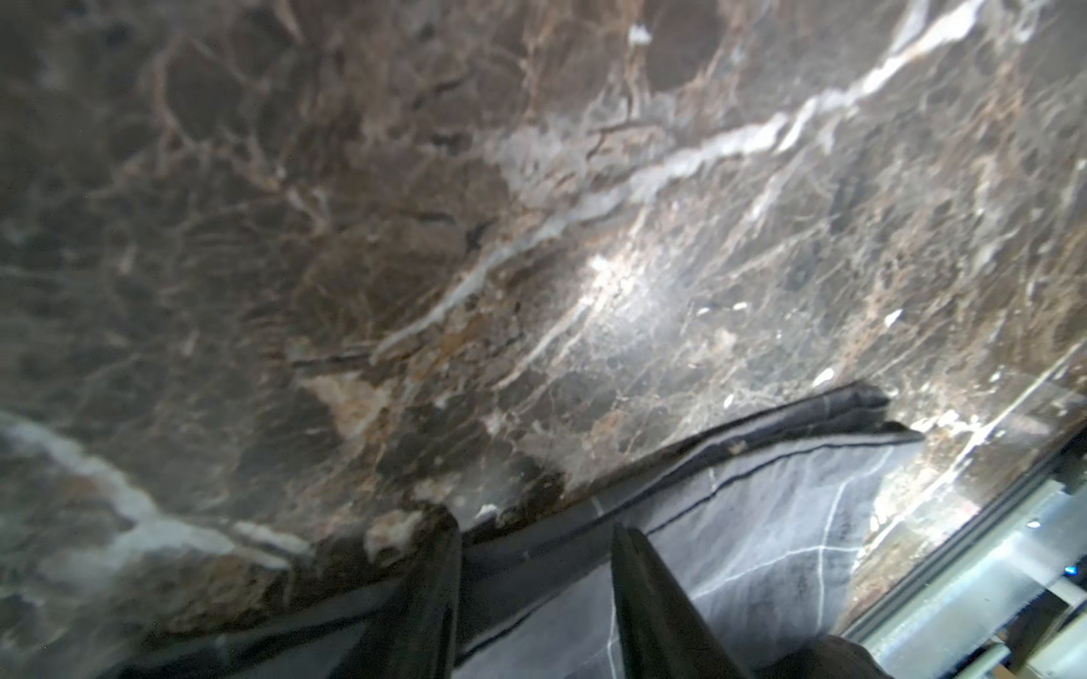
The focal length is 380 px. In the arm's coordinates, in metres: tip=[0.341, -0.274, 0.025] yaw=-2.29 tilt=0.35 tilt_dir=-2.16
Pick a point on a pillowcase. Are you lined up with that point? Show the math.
Pillowcase: at (765, 530)
Spot straight below the gripper: (530, 529)
Error right in the image ~ 0.087 m
Error up in the image ~ -0.031 m
Image right, in the arm's axes = (cos(yaw), sin(yaw)) = (cos(-2.29), sin(-2.29)) = (-0.659, -0.752)
Image up, in the arm's axes = (-sin(yaw), cos(yaw)) = (0.752, -0.659)
Move = error right * image right + error up * image up = 0.087 * (-0.659, -0.752) + (-0.031) * (0.752, -0.659) = (-0.081, -0.045) m
New position = tip + move = (0.341, -0.274) + (-0.081, -0.045) = (0.260, -0.319) m
Distance to move = sqrt((-0.081)**2 + (-0.045)**2) = 0.093 m
Lined up (within 0.02 m)? 0.093 >= 0.02, so no
